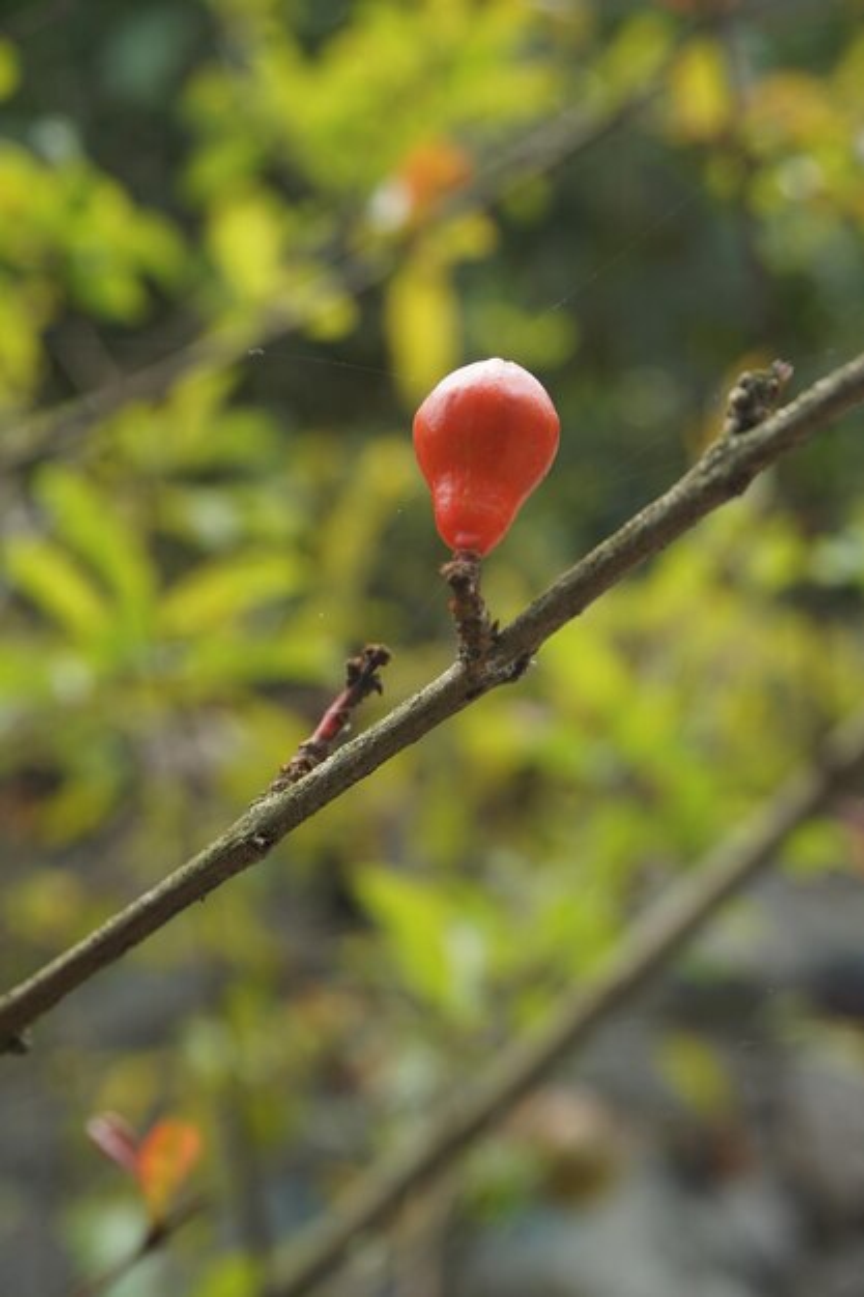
The range from the camera to the red leaf in background at pixel 166,1163 is 27.2 centimetres.
The vector from the branch node at pixel 336,715 to the red fruit on branch at pixel 483,450 has a length of 3.1 centimetres.
The distance from the camera to the red fruit on branch comes out to 21.0 centimetres.
Along the camera's viewing axis, the spot at 458,498 is 21.1 centimetres out.
Along the camera's viewing axis, the branch node at pixel 336,715 is 21.5 centimetres out.
The spot at 757,415 is at a depth of 19.9 centimetres.
